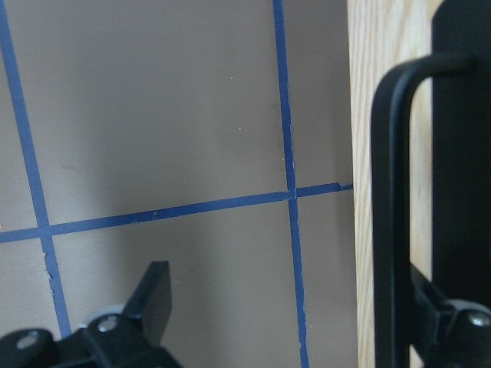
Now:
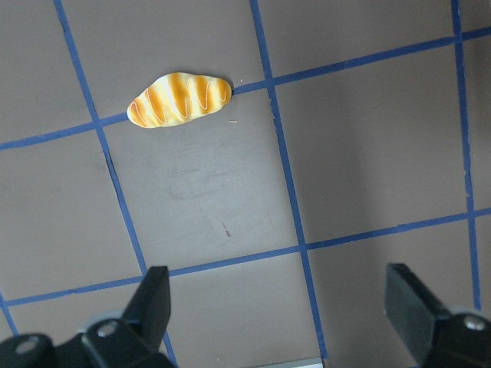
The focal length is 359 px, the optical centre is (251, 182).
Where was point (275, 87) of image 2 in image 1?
[53, 237]
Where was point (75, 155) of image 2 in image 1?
out of view
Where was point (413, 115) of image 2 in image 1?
[240, 279]
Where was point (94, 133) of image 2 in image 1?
out of view
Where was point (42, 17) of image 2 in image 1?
out of view
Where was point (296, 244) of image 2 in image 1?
out of view
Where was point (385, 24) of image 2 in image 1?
[206, 170]
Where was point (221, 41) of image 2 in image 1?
out of view
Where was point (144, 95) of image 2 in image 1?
out of view
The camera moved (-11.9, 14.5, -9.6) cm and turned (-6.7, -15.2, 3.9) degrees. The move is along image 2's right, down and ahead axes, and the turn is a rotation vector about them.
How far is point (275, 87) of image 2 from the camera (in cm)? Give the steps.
Same point in image 1: (53, 237)
Lens distortion: small
Without the rotation = (53, 237) rotated by (6.7, 15.2, -3.9) degrees = (167, 200)
Parallax in y = 200 − 87 = 113 px
Pixels from centre = 200 − 182 = 18 px
Depth = (focal length × move down − pixels from centre × move ahead) ÷ parallax = (359 × 14.5 − 18 × (-9.6)) ÷ 113 = (5205.5 − (-172.8)) ÷ 113 = 5378.3 ÷ 113 = 47.6 cm
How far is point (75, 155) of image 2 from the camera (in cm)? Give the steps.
Same point in image 1: out of view, so can't triangulate
Depth ≈ 50.4 cm
